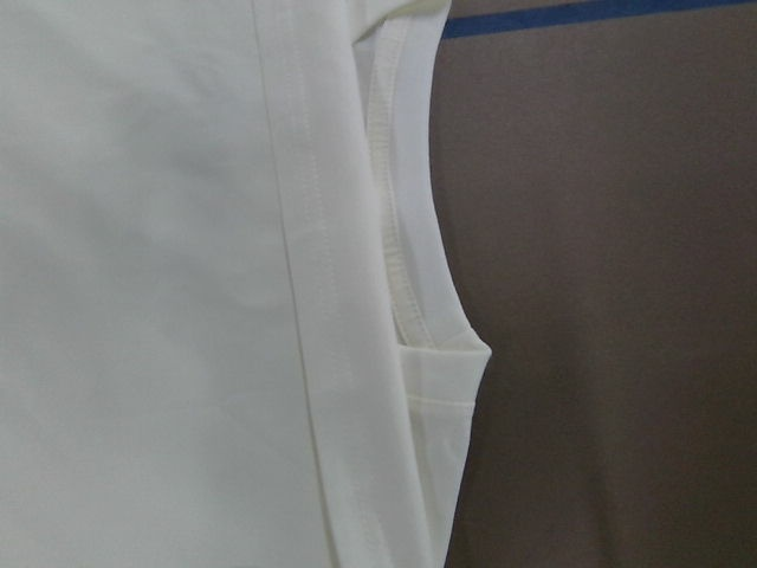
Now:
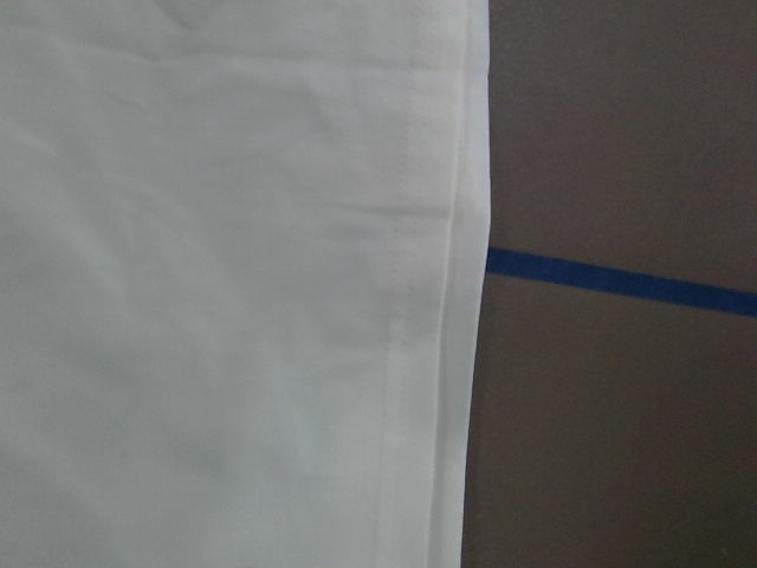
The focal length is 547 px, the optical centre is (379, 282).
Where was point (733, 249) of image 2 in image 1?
out of view
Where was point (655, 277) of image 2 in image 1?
out of view
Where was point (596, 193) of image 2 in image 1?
out of view
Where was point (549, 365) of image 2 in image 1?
[549, 86]
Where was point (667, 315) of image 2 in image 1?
[649, 22]
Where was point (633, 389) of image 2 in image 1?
[634, 88]
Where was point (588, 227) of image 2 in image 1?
out of view
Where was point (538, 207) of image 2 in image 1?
out of view
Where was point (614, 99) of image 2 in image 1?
out of view
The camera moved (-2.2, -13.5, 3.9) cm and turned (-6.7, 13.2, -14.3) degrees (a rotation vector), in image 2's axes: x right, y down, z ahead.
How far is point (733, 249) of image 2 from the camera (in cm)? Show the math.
In image 1: out of view, so can't triangulate
Depth ≈ 22.8 cm
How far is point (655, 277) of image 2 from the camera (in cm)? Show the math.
In image 1: out of view, so can't triangulate
Depth ≈ 22.0 cm
